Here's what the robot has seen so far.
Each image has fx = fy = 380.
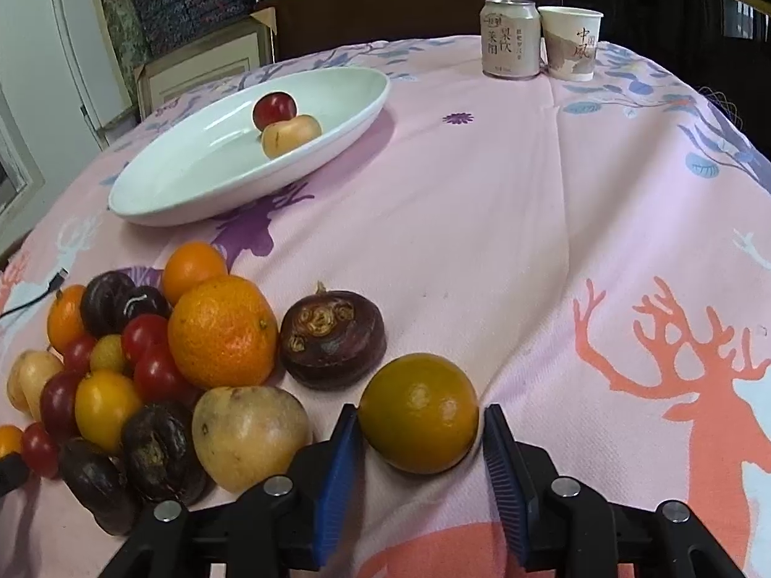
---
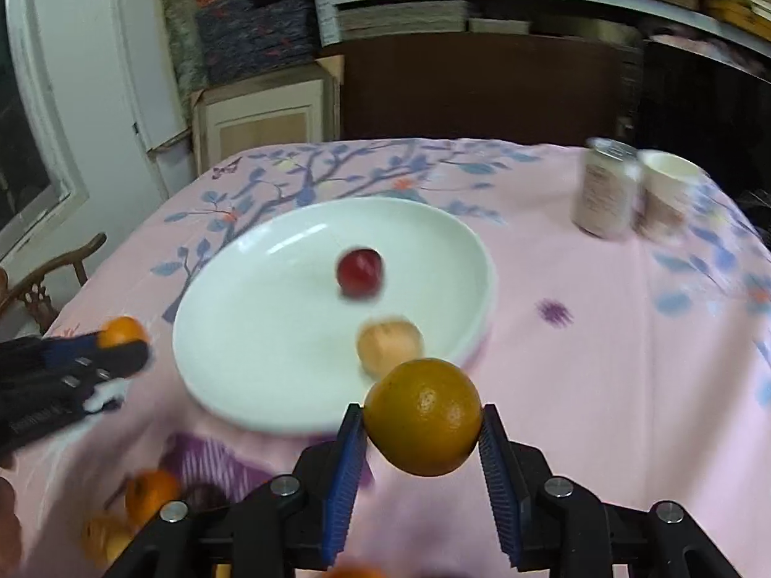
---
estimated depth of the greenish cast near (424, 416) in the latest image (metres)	0.10
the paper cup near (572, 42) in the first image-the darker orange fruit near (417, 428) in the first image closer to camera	darker orange fruit
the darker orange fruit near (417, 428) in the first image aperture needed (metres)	0.04
